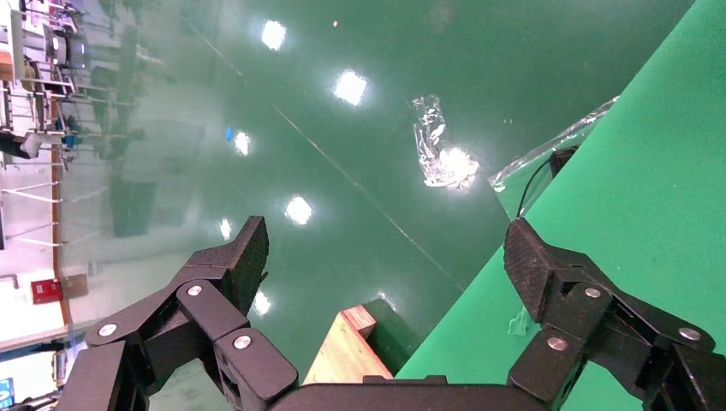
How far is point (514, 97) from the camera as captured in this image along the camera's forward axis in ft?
1.01

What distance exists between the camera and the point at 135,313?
97mm

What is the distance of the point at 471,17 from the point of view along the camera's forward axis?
0.33m

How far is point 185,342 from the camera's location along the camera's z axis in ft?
0.33

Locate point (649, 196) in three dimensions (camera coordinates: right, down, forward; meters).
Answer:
(0.160, -0.008, 0.207)

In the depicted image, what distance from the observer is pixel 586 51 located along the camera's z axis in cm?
26.7

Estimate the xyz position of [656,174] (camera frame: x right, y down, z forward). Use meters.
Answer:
(0.162, -0.020, 0.205)

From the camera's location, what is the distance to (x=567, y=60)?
0.28 metres

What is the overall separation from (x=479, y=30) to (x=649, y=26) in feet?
0.42

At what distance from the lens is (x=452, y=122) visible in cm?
35.5

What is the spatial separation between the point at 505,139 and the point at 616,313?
0.770 feet

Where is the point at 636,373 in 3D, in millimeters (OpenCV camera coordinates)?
(72, 43, 98)

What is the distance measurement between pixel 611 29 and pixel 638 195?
12.6 cm

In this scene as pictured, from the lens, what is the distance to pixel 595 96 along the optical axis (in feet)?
0.87

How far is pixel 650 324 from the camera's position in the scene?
0.311 ft
